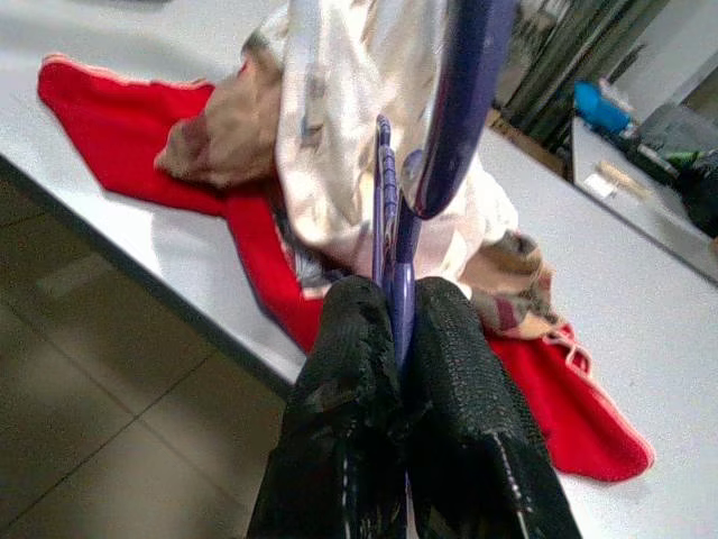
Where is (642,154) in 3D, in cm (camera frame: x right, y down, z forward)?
(78.2, -30.2, 124.9)

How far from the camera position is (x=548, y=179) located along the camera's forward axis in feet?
2.53

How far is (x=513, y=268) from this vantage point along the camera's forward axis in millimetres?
370

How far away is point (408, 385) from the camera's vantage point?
0.234 ft

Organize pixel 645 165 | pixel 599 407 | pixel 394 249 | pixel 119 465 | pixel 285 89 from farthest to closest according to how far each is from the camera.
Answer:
1. pixel 645 165
2. pixel 119 465
3. pixel 599 407
4. pixel 285 89
5. pixel 394 249

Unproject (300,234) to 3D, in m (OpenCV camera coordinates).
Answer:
(-0.035, -0.018, 0.275)

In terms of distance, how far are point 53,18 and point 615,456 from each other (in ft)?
1.82

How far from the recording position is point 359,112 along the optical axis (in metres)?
0.26

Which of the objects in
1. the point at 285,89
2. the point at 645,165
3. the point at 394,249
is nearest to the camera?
the point at 394,249

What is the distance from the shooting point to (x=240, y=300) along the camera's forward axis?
10.26 inches

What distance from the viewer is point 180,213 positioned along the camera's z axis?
288 mm

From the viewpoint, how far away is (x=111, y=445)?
83.9 centimetres

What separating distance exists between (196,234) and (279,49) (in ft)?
0.39

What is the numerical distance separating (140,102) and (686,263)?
873 millimetres

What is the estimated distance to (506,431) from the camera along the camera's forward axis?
5.6 centimetres

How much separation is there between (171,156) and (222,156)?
37 millimetres

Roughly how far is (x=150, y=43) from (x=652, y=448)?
55.9 centimetres

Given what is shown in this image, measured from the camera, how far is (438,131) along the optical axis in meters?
0.05

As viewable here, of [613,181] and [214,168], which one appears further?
[613,181]

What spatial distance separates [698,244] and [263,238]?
0.98 m

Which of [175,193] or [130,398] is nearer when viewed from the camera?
[175,193]

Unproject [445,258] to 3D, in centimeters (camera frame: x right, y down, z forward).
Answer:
(6.0, -0.4, 31.4)

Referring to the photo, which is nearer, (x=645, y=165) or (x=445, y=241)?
(x=445, y=241)
